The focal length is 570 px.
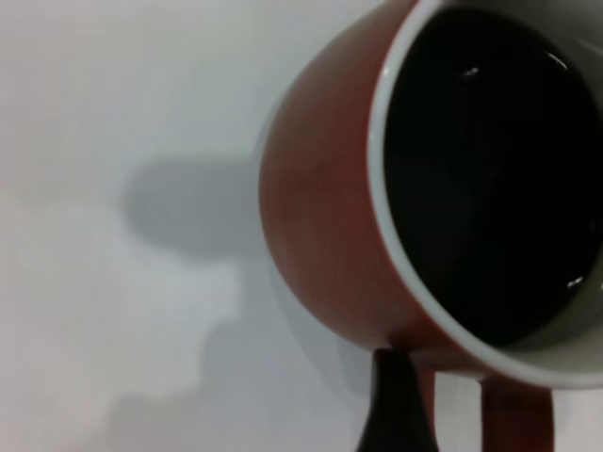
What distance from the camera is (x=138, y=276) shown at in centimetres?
17.7

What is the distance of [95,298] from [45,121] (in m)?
0.054

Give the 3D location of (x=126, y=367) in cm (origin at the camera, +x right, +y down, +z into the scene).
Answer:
(-5.2, 4.2, 17.6)

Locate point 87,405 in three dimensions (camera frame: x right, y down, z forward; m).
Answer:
(-0.063, 0.052, 0.173)

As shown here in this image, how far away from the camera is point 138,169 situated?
17.6cm

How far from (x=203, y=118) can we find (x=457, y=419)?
0.135 metres

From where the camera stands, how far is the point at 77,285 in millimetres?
173

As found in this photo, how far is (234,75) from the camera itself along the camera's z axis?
0.183 metres

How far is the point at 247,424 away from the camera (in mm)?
185

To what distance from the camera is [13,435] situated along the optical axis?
0.551 ft

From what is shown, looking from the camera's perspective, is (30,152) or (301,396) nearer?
(30,152)

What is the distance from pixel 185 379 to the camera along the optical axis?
18.0 centimetres

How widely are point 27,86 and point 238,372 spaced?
10.8cm

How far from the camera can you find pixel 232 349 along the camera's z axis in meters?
0.184

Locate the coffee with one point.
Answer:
(489, 169)

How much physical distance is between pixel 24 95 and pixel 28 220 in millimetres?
37
